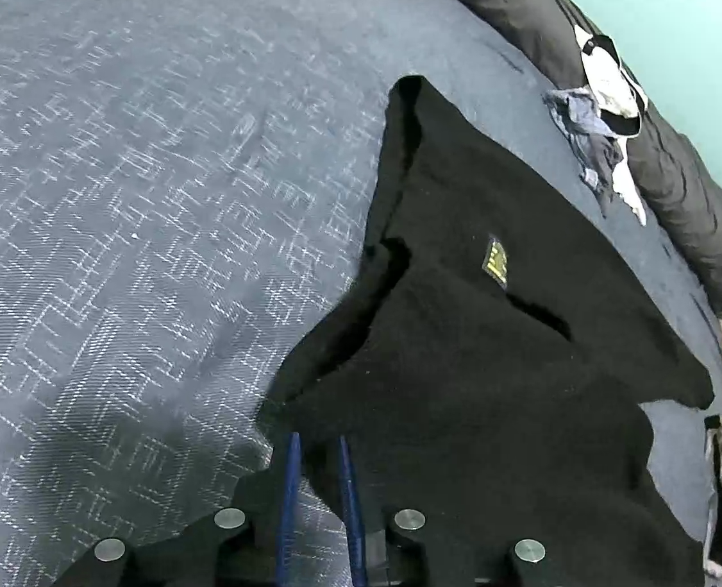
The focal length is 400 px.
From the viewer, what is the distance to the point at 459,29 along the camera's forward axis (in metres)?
0.544

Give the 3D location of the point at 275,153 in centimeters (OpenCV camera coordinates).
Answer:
(-4.9, -8.4, 22.0)

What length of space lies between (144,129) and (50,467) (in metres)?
0.172

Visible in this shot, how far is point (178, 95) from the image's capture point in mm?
199

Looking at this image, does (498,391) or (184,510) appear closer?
(184,510)

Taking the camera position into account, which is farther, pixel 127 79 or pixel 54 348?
pixel 127 79

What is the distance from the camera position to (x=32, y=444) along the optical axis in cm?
9.9

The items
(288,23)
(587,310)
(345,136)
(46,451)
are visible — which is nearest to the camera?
(46,451)

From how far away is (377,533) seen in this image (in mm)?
71

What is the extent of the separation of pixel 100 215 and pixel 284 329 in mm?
104

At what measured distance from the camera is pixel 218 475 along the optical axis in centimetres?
14.0

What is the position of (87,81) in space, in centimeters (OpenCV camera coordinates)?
(-15.5, -13.3, 16.7)

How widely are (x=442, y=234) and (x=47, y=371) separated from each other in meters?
0.225

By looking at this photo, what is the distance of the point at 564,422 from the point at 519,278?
11.6 cm

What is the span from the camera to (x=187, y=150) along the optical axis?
18.7 cm

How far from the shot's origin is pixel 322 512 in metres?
0.158

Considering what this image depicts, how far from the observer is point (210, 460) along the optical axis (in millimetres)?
141
